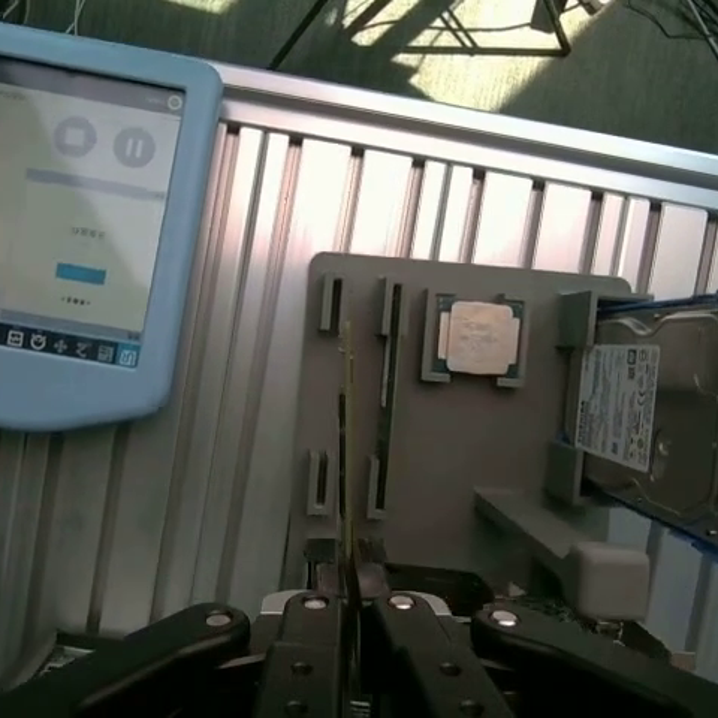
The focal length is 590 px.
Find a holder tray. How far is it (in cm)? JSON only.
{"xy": [462, 449], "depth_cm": 37.2}
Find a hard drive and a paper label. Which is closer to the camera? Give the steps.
Hard drive: pixel (690, 394), depth: about 25.5 cm
Paper label: pixel (615, 406), depth: about 31.2 cm
Comparison: 25.5 < 31.2
Answer: hard drive
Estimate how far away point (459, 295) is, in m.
0.369
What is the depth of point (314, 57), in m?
1.178
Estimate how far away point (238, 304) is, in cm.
37.2
